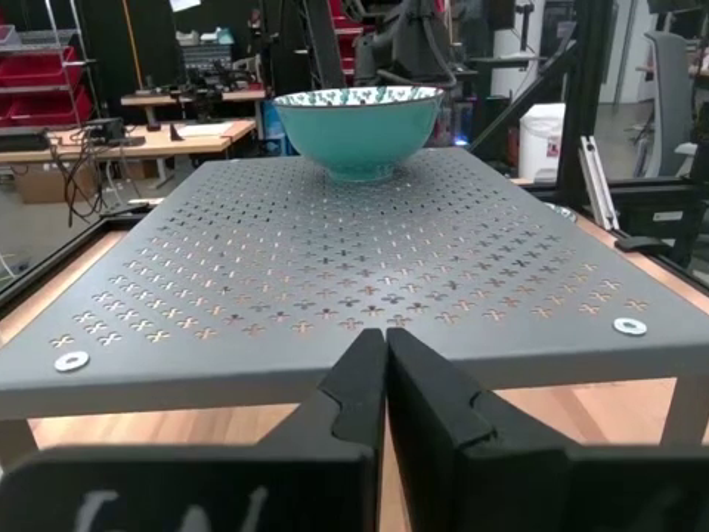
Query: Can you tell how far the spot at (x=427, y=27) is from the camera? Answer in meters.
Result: 0.474 m
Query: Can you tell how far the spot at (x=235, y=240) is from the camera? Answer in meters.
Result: 0.240 m
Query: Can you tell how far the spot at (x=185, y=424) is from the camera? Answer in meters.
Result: 0.341 m
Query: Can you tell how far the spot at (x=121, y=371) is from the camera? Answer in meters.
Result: 0.139 m
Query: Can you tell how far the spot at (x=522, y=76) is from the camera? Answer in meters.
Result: 4.139 m
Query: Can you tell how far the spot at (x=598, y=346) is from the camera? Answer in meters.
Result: 0.141 m
